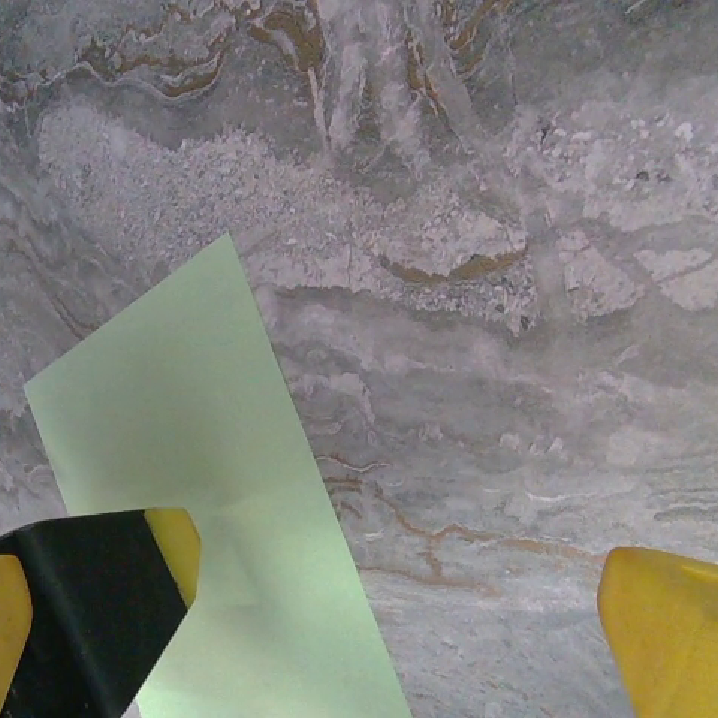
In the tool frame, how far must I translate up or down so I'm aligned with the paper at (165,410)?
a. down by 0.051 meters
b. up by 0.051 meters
a
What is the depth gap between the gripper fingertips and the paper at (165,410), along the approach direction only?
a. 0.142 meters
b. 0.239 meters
a
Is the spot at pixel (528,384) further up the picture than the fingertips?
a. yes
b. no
a
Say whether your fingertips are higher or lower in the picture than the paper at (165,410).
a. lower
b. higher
a
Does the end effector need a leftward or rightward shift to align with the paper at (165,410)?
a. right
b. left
b
